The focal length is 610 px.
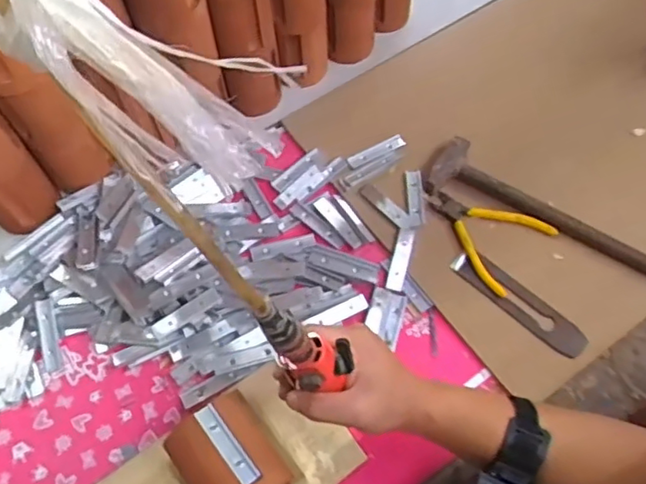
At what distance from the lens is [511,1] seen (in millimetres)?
938

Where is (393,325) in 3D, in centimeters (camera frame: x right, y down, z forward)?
(7.8, 9.3, 67.2)

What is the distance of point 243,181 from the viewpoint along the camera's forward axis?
0.746 meters

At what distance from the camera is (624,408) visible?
3.811ft

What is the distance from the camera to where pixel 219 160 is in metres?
0.752

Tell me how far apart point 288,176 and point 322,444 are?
12.76 inches

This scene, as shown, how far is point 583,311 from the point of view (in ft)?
2.298

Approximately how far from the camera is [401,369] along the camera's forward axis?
0.525m

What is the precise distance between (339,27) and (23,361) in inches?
21.31

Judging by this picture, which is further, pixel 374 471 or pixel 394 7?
pixel 394 7

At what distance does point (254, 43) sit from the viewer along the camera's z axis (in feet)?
2.266

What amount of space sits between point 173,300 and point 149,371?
0.264 ft

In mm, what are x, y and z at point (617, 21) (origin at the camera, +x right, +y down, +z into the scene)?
(371, -278, 751)

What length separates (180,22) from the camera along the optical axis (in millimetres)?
611

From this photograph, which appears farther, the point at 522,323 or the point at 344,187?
the point at 344,187

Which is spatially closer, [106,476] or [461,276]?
[106,476]

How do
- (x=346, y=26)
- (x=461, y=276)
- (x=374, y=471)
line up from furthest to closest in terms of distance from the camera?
1. (x=346, y=26)
2. (x=461, y=276)
3. (x=374, y=471)

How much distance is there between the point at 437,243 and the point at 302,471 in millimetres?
290

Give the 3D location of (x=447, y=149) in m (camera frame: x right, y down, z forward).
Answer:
(0.151, -0.112, 0.728)

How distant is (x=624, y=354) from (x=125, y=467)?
1.011m

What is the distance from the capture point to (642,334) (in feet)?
4.037

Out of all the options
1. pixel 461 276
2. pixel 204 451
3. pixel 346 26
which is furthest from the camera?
pixel 346 26

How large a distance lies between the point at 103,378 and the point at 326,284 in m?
0.261
